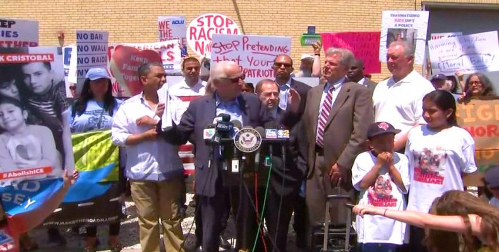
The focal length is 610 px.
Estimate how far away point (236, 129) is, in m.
4.627
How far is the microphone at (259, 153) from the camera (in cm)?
448.8
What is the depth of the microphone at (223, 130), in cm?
444.1
